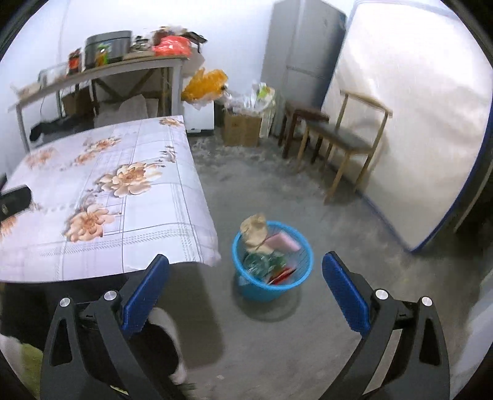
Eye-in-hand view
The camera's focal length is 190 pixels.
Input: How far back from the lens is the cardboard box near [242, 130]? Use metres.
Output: about 1.475 metres
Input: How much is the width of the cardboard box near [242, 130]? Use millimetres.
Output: about 301 millimetres
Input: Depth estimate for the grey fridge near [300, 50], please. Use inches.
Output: about 48.7 inches
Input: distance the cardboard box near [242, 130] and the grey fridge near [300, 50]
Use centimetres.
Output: about 96.8 centimetres
